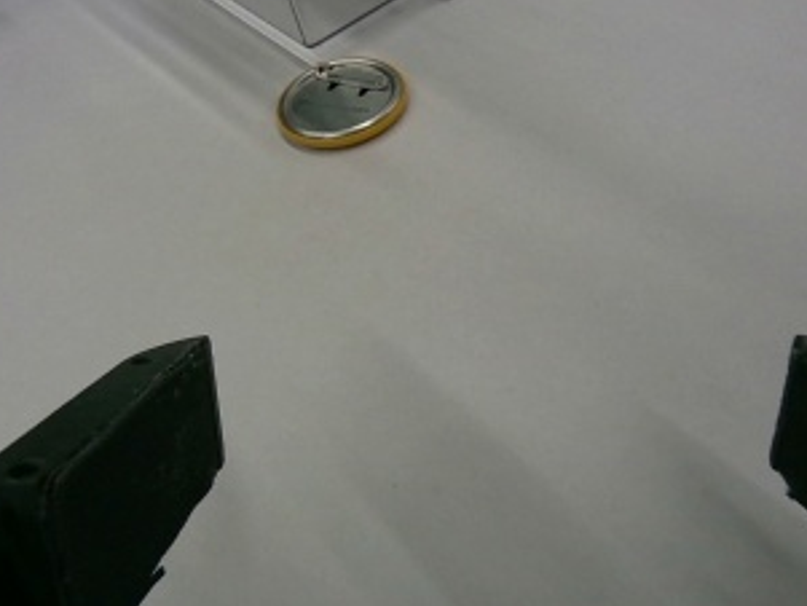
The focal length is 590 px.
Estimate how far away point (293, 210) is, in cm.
17.2
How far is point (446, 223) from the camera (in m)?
0.162
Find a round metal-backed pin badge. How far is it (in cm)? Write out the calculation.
Position in the image: (341, 105)
Opposite edges: (280, 104), (406, 104)
Apparent size = 406 - 280 = 126 px
Physical size ≈ 4.3 cm
Distance = focal length × physical size / apparent size = 590 × 4.3 / 126 = 20.1 cm
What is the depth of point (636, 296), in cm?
14.2
